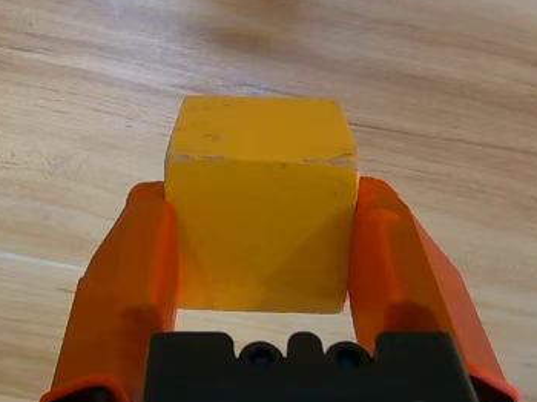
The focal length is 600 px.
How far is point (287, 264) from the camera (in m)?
0.136
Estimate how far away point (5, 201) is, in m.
0.259
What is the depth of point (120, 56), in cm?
23.0
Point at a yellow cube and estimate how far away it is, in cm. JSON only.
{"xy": [261, 177], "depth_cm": 12.6}
